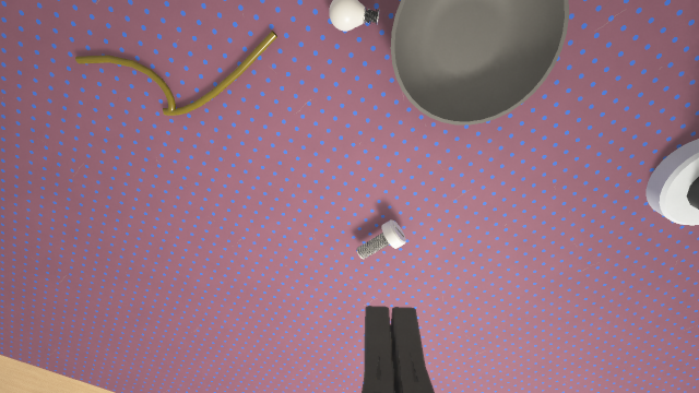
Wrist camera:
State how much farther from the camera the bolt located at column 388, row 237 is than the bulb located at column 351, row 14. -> 0.093 meters
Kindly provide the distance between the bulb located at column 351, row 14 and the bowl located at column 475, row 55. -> 0.112 meters
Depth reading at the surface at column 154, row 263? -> 0.410 meters
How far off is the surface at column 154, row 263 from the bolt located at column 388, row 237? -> 0.308 meters
